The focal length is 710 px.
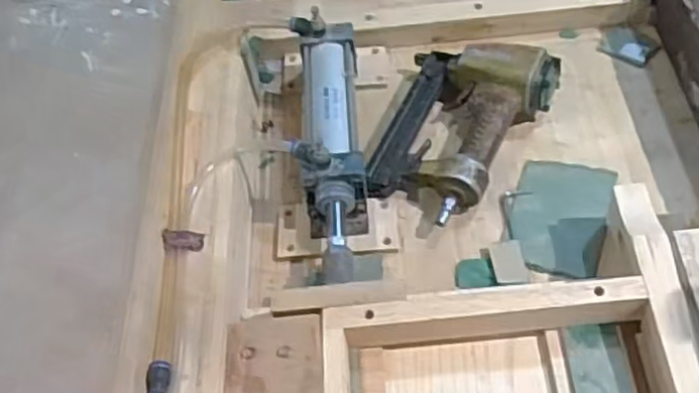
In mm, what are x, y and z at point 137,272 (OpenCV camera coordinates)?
(-168, 60, 562)

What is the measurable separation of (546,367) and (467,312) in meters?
0.089

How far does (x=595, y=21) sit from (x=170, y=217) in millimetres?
556

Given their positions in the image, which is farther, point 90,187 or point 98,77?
point 98,77

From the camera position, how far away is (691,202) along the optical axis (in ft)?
2.308

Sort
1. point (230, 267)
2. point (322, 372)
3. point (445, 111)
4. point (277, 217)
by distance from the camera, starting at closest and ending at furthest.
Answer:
point (322, 372), point (230, 267), point (277, 217), point (445, 111)

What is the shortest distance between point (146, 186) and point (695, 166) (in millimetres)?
547

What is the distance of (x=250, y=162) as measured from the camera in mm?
781

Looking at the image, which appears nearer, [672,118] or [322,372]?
[322,372]

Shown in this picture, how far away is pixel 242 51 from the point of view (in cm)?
77.4

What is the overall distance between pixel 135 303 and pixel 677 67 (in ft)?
2.077

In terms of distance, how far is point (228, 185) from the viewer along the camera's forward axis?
2.191 feet

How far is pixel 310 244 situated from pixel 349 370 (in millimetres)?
155

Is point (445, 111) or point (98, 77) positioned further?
point (445, 111)

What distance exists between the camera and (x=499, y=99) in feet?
2.480

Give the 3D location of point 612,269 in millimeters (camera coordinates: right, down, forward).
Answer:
(248, 69, 666)

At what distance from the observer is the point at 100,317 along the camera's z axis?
525 mm

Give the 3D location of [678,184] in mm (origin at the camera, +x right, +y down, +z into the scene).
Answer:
(335, -12, 722)

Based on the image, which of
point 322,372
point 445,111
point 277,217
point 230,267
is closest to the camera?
point 322,372

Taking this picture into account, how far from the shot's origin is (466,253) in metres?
0.699

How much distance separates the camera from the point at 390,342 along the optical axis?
0.600 meters

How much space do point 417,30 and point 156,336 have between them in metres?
0.495

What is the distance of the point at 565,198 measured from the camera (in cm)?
72.1
